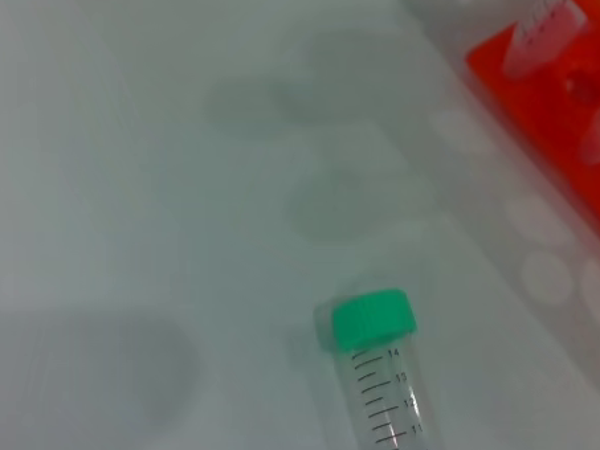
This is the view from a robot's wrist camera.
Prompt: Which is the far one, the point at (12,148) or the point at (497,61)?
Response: the point at (497,61)

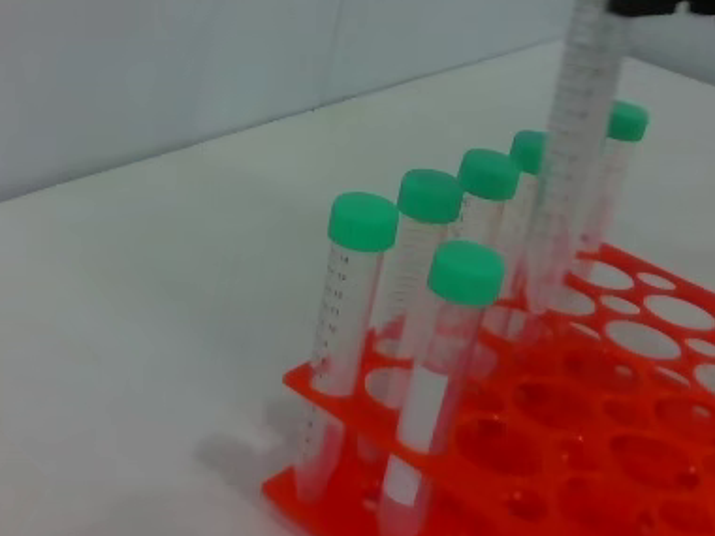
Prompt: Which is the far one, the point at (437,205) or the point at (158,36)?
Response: the point at (158,36)

